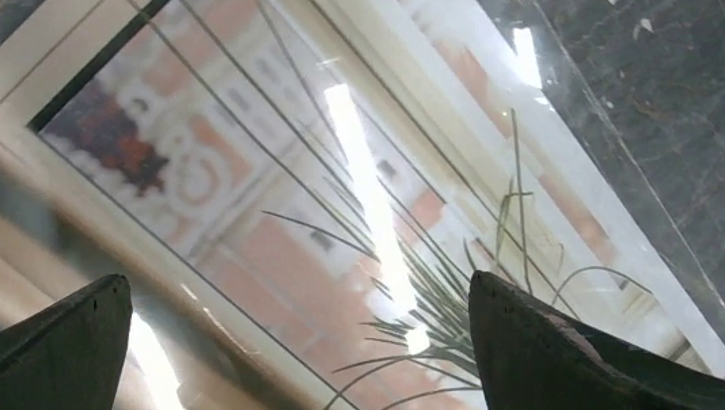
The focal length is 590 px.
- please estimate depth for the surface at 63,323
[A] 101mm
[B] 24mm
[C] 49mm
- A
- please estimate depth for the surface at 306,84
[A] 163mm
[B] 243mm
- B
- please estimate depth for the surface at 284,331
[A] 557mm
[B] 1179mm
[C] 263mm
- C
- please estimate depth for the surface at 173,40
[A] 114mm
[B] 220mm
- B
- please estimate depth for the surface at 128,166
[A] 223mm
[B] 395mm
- A
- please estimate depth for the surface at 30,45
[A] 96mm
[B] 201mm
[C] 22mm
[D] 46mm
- B
